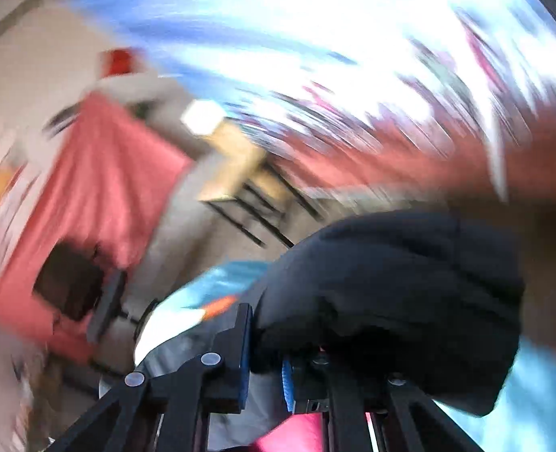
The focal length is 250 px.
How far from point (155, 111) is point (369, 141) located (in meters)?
1.72

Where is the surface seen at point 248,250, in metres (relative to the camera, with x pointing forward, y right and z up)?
(1.377, -0.166, -0.140)

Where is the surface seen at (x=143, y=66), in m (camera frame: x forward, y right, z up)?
(1.472, -1.056, 1.334)

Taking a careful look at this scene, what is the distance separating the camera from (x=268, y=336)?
0.305 ft

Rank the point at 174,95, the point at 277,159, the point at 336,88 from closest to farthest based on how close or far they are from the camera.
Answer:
the point at 336,88 < the point at 277,159 < the point at 174,95

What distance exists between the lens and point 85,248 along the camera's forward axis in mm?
1293

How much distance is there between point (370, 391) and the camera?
0.201ft

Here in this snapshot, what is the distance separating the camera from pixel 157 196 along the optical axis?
1.67 meters

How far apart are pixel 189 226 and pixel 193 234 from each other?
0.07 metres

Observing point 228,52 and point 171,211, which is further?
point 171,211

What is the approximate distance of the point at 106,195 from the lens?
1.43 m

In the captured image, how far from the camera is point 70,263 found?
1.17m

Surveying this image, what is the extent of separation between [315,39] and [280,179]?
0.59 m

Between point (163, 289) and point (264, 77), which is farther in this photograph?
point (163, 289)

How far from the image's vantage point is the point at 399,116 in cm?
41.1

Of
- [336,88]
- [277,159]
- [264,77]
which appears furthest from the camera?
[277,159]

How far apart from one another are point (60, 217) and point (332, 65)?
1798 mm

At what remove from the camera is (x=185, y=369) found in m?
0.07

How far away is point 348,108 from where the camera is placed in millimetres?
476

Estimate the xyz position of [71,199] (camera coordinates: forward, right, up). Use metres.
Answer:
(1.257, -1.414, 0.225)

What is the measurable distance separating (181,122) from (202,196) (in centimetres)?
109.6

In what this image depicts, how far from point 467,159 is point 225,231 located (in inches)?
59.94

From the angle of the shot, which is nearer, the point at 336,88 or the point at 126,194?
the point at 336,88
